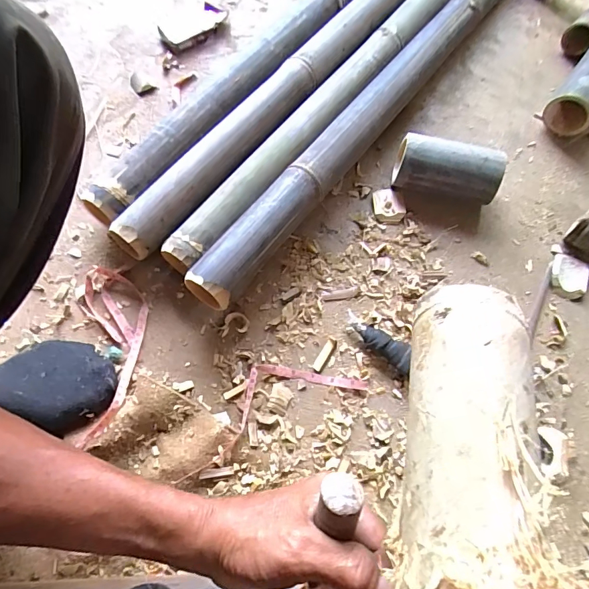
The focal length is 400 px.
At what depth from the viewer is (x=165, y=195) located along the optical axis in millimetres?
521

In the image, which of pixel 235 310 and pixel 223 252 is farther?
pixel 235 310

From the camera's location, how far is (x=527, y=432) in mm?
193

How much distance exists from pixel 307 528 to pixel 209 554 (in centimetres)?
6.4

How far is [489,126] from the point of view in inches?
26.50

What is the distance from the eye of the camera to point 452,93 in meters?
0.70

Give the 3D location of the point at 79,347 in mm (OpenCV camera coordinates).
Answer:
(-265, 66, 499)

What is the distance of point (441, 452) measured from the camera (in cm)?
19.2

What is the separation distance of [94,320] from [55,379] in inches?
3.38

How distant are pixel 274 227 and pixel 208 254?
0.09 metres

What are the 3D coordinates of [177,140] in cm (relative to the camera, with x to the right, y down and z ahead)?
(-15.9, -20.9, 54.9)

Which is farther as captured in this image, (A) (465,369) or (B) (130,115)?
(B) (130,115)

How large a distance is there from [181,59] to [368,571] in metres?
0.77

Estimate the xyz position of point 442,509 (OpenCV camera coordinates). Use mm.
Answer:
(65, 95, 178)

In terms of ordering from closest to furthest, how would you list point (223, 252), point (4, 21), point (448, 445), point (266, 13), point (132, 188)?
point (448, 445) < point (4, 21) < point (223, 252) < point (132, 188) < point (266, 13)

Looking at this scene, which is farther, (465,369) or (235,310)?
(235,310)

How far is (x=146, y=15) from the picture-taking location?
71.5 centimetres

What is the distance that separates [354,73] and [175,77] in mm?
300

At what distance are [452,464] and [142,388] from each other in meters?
0.38

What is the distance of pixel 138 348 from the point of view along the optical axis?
510 millimetres

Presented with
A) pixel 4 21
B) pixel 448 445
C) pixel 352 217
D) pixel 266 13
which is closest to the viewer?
pixel 448 445

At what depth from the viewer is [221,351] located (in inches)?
20.37

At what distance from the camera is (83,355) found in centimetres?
48.6
